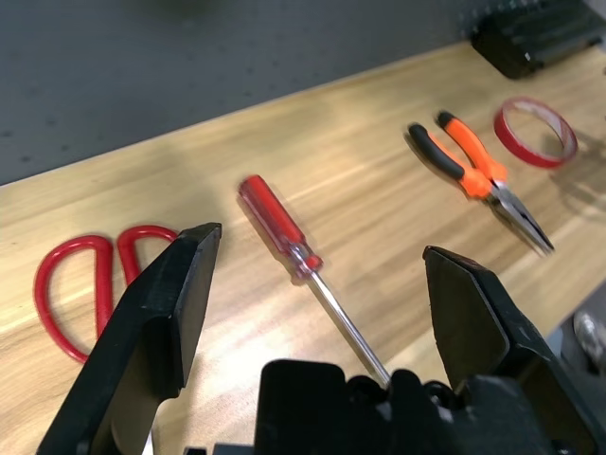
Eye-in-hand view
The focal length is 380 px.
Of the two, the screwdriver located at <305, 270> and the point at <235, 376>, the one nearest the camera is the point at <235, 376>.
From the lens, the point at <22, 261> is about 9.7 in away.
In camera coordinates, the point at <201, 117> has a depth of 11.9 in.
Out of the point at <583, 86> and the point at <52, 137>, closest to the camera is the point at <52, 137>.
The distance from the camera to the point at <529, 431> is 2.3 in.
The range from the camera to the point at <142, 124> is 10.8 in.
